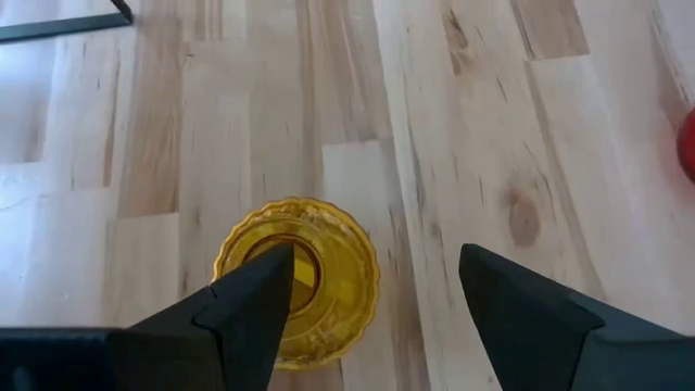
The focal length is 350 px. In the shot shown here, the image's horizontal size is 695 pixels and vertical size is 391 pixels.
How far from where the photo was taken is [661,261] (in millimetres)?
191

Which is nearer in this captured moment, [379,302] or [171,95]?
[379,302]

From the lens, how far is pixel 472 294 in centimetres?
9.7

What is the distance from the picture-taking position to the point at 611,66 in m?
0.221

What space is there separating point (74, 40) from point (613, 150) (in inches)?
14.19

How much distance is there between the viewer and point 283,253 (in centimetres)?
9.7

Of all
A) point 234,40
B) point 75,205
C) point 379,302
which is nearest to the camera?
point 379,302

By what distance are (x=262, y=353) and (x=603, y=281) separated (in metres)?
0.193

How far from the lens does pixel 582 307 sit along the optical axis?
6.6 cm

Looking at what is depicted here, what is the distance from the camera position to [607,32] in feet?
0.745

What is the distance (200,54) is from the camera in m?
0.236

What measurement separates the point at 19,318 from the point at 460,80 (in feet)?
0.973

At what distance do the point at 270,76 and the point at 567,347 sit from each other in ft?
0.715

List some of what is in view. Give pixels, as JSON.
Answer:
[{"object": "yellow vase", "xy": [295, 279]}]

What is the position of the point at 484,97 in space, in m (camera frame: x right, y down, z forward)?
(0.085, -0.064, 0.219)

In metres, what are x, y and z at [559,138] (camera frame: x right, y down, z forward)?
(0.127, -0.037, 0.211)

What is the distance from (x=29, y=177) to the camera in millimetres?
219

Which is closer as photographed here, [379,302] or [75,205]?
[379,302]
